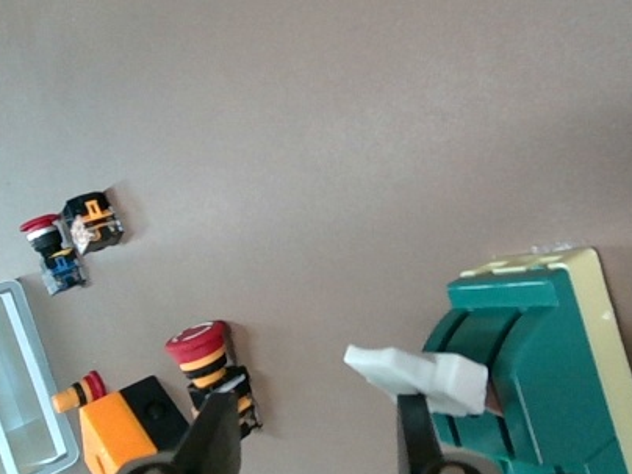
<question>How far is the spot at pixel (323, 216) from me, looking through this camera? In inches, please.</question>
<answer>11.2 in</answer>
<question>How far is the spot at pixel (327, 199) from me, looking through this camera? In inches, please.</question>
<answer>10.9 in</answer>
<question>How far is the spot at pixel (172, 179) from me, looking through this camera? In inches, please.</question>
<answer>15.8 in</answer>
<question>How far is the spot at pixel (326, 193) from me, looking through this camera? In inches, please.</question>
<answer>10.9 in</answer>
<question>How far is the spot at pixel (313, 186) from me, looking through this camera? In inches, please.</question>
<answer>11.1 in</answer>
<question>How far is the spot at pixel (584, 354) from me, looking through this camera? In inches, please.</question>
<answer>6.7 in</answer>
